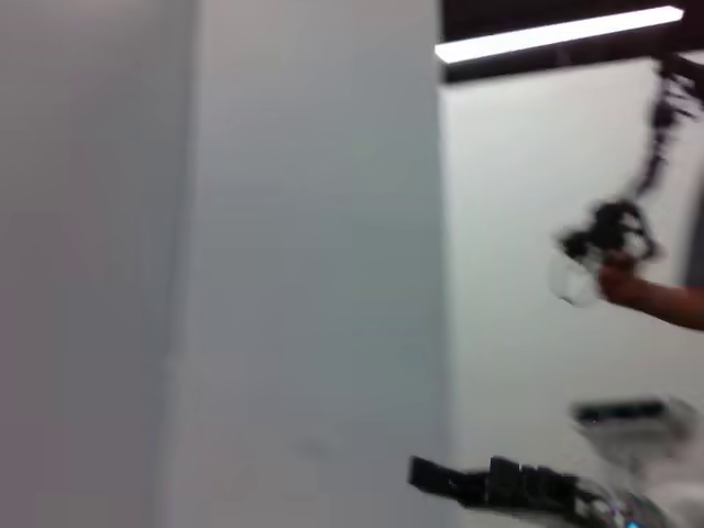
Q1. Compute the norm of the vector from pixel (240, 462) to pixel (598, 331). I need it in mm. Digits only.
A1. 1352

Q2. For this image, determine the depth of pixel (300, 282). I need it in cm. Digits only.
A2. 83.2

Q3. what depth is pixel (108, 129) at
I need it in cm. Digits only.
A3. 72.3

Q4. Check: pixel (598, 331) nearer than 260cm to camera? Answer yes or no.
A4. Yes.

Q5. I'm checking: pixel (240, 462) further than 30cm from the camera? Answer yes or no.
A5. Yes.

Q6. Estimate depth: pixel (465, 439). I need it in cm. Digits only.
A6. 185.7

